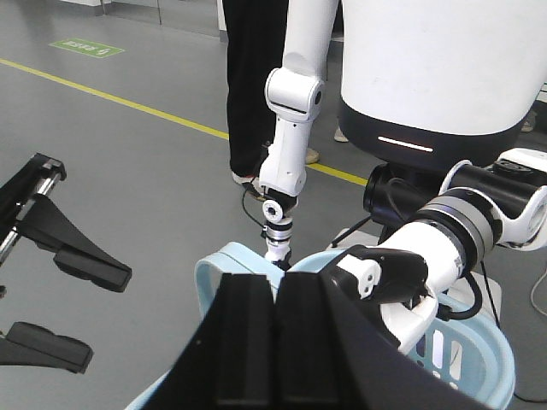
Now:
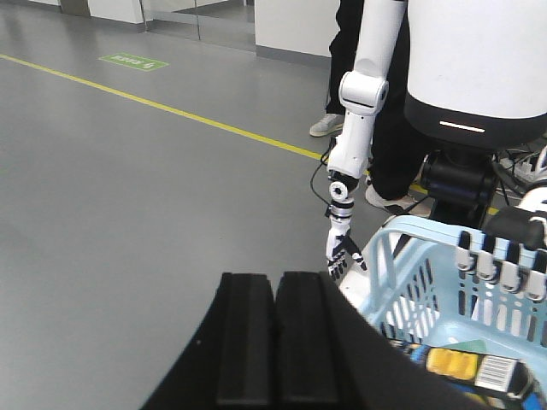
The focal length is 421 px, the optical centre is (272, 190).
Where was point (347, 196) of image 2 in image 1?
[283, 217]
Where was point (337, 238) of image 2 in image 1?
[275, 263]
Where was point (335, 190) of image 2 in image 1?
[268, 209]
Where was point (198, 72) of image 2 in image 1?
[156, 59]
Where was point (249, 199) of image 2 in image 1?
[199, 203]
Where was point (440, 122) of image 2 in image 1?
[379, 138]
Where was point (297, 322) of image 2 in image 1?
on the gripper
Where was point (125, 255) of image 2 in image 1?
[51, 273]
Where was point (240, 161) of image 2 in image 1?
[193, 160]
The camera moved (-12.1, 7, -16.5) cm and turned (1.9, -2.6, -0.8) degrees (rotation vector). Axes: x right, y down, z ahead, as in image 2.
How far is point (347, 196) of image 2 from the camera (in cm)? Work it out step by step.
Match in image 1: (283, 217)
Lens distortion: small
With the camera's turn undone = (283, 217) rotated by (-1.9, 2.6, 0.8) degrees = (302, 231)
Parallax in x = 302 - 347 = -45 px
Pixels from centre = 302 - 272 = 30 px
Depth = (focal length * move right - pixels from centre * move ahead) / parallax = (421 * (-12.1) - 30 * (-16.5)) / (-45) = (-5094.1 - (-495)) / (-45) = -4599.1 / (-45) = 102.2 cm
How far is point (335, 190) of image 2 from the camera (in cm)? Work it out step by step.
Match in image 1: (268, 209)
Lens distortion: small
With the camera's turn undone = (268, 209) rotated by (-1.9, 2.6, 0.8) degrees = (287, 223)
Parallax in x = 287 - 335 = -48 px
Pixels from centre = 287 - 272 = 15 px
Depth = (focal length * move right - pixels from centre * move ahead) / parallax = (421 * (-12.1) - 15 * (-16.5)) / (-48) = (-5094.1 - (-247.5)) / (-48) = -4846.6 / (-48) = 101.0 cm
